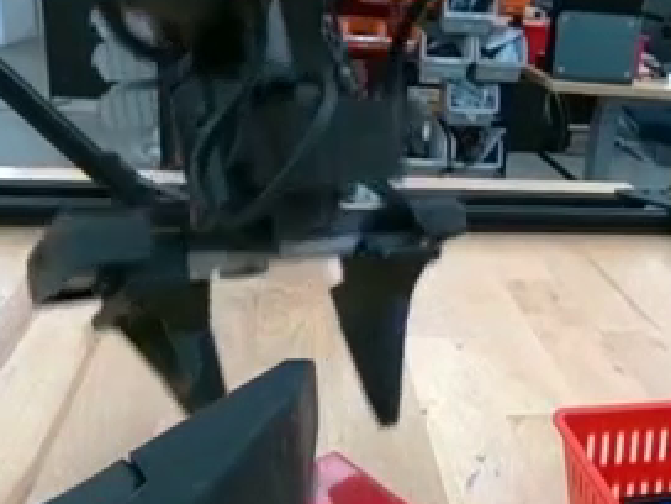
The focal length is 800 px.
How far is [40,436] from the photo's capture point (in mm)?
421

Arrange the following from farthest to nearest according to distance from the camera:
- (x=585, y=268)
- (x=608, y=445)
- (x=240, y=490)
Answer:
(x=585, y=268) → (x=608, y=445) → (x=240, y=490)

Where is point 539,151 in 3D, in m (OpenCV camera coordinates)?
(0.894, -0.436, 3.403)

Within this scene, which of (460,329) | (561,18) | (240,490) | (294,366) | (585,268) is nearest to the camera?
(240,490)

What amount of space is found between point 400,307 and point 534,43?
7.077ft

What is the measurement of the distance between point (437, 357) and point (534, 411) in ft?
0.264

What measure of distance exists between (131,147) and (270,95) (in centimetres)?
268.0

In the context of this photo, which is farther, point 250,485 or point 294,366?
point 294,366

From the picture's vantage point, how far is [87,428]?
428mm

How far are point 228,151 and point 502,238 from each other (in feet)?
1.536

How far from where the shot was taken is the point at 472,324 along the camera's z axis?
0.552 meters

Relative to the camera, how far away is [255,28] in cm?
27.9

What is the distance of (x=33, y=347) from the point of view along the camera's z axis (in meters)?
0.511

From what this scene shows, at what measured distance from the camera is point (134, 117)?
281.3 cm

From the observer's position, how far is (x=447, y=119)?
230.6 cm

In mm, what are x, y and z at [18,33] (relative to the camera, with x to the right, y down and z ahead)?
(-1843, -1286, 4930)

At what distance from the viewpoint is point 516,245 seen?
2.321ft

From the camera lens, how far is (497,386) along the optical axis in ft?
1.547

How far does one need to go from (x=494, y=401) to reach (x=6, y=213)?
46.5 centimetres

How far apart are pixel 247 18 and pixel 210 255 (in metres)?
0.087

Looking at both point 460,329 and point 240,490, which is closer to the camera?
point 240,490

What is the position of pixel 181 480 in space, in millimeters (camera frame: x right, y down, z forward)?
(-13, 20, 71)

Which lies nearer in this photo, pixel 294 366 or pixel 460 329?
pixel 294 366
